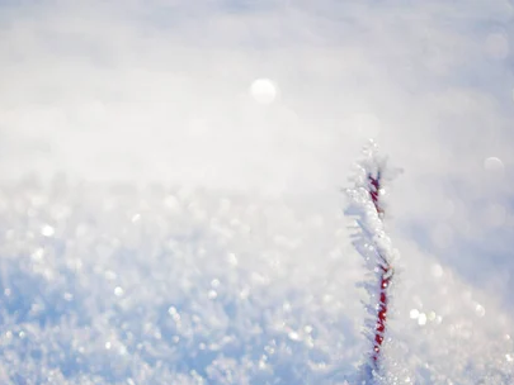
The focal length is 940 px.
How much length does the red plant stem at [383, 272] have in mm?

About 52 mm, I think.

In the real world, how wide is the red plant stem at [383, 272] in mm?

That'd be about 3 mm.

What's the z-distance of the red plant stem at [383, 272] from the camera in mm?

The depth is 260 mm.

